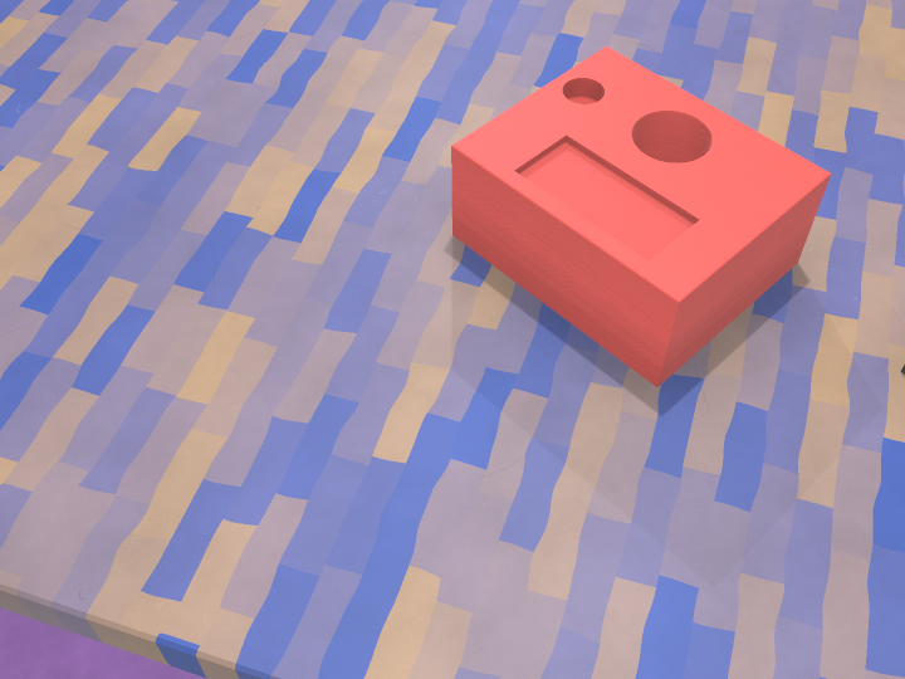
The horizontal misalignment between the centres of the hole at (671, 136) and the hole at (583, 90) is 6 cm.
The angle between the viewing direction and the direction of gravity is 38 degrees.
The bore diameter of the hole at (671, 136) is 4 cm.
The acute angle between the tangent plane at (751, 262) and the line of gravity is 0 degrees.
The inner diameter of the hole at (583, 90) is 2 cm.
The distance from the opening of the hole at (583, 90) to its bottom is 1 cm.
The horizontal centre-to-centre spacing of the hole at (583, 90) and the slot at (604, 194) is 8 cm.
